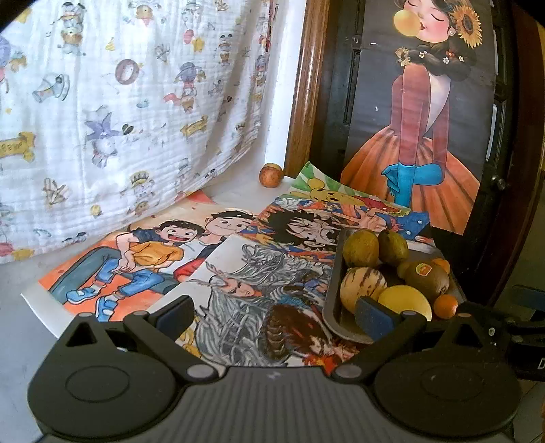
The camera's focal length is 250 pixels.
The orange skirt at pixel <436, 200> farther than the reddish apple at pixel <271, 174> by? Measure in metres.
around 0.169m
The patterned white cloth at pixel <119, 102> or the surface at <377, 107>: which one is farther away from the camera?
the surface at <377, 107>
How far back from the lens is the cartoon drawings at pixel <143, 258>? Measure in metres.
around 0.295m
